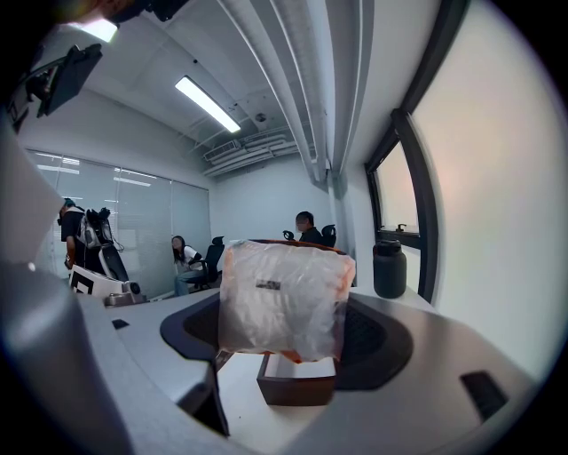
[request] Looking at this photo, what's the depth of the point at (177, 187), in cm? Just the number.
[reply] 247
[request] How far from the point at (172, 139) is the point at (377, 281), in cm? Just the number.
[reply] 403
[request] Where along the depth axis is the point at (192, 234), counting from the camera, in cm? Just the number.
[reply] 278
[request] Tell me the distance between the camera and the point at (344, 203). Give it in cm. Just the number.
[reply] 220
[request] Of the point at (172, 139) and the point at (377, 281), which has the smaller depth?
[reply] point at (377, 281)
